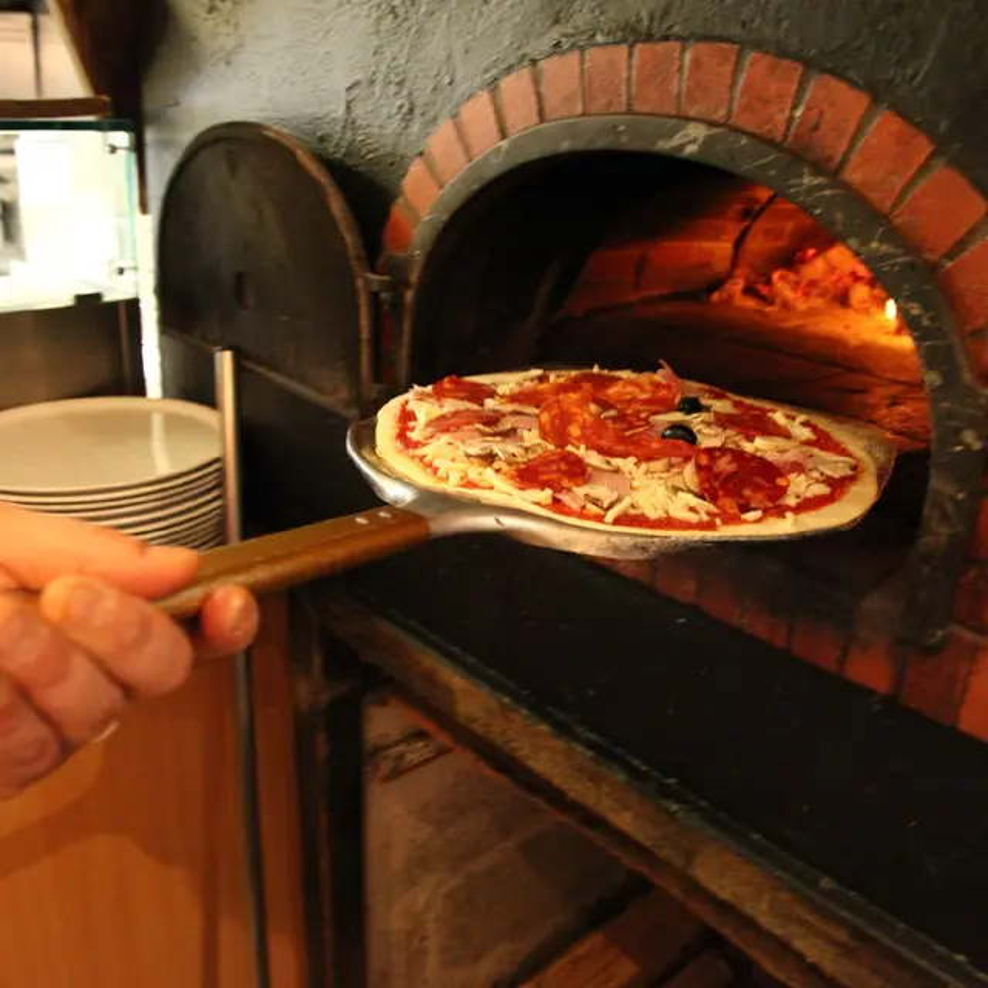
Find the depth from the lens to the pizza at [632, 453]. Approximately 100.2cm
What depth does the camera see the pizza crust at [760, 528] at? Approximately 89.5cm
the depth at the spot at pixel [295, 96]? Approximately 131.3cm
